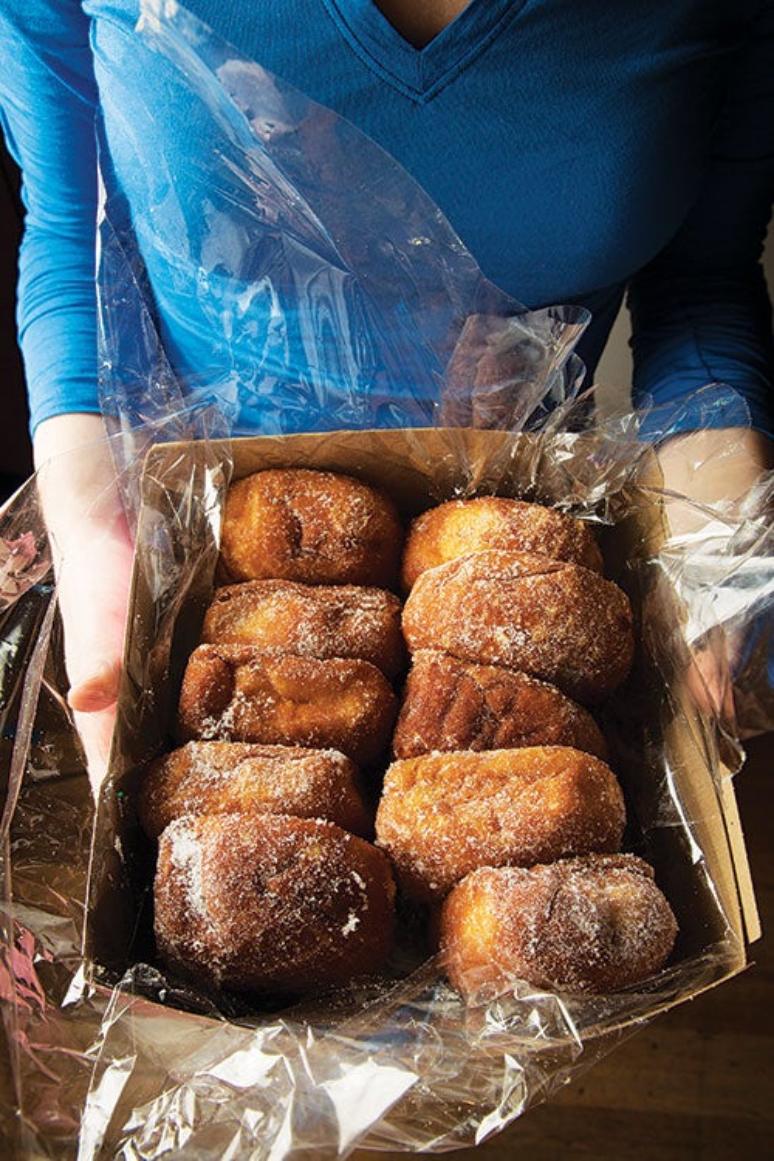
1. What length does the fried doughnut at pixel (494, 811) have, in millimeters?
Looks like 83 millimeters.
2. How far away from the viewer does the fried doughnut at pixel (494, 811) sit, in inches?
Maybe 20.1 inches.
